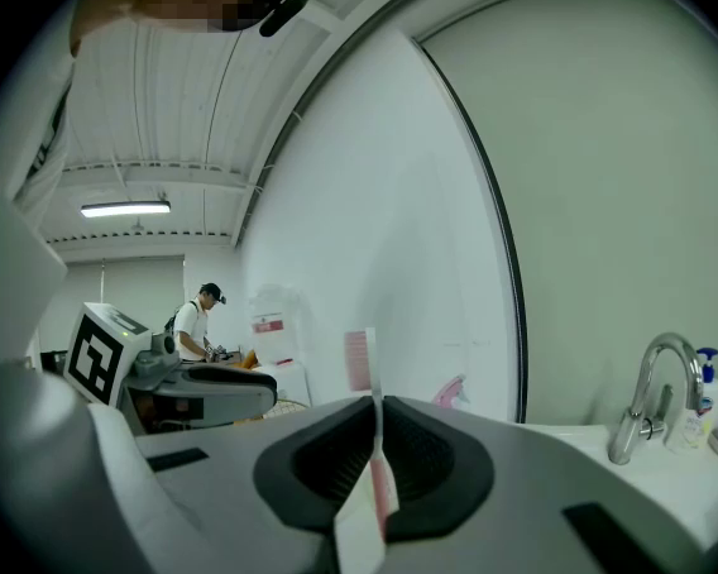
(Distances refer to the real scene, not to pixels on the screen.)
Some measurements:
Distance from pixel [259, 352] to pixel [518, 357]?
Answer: 126.7 cm
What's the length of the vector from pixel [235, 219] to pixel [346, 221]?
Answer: 336.8 cm
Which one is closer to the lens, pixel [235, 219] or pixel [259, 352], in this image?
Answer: pixel [259, 352]
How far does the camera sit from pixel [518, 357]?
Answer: 37.8 cm
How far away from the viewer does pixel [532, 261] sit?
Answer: 37.1 cm
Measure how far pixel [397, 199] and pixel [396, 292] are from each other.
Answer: 28.4 cm
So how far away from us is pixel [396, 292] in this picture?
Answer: 55.5 cm
